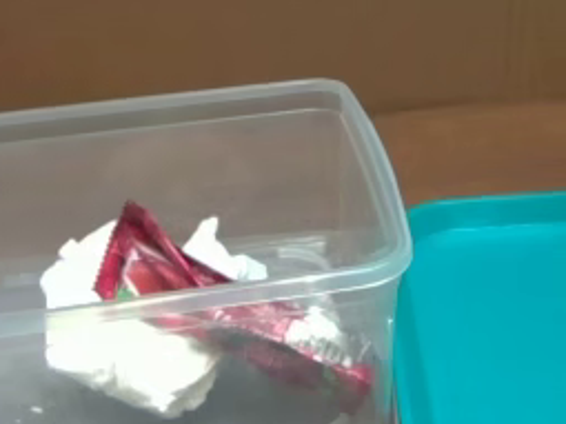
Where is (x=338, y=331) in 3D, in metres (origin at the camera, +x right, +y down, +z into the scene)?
(0.020, 0.042, 0.255)

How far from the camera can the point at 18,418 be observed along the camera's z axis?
0.864 ft

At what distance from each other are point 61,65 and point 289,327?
42.9 cm

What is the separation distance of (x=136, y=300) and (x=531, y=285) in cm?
23.5

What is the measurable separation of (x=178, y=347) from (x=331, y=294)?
0.056m

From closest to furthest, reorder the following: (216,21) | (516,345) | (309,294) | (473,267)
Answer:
1. (309,294)
2. (516,345)
3. (473,267)
4. (216,21)

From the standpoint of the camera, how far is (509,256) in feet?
1.350

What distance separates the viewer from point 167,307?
24.1 centimetres

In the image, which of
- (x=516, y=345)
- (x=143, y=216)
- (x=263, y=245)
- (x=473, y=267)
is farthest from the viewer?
(x=263, y=245)

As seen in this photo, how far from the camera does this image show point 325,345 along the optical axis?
0.258 metres

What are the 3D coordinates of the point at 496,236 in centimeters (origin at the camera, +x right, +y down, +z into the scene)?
(13.0, 1.5, 43.1)

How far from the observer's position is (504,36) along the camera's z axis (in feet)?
1.920

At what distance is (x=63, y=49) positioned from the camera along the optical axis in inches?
23.55

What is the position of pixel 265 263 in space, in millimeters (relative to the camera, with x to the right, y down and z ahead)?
(-10, 30, 425)

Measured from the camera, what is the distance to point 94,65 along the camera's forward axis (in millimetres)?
605

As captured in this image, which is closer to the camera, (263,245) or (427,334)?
(427,334)

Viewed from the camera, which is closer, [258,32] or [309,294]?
[309,294]

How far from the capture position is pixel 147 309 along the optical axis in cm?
24.1

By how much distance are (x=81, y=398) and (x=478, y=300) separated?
0.703 ft

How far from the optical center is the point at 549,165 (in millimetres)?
509

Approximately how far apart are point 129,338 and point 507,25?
1.488 ft

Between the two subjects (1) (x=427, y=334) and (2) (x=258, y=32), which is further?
(2) (x=258, y=32)
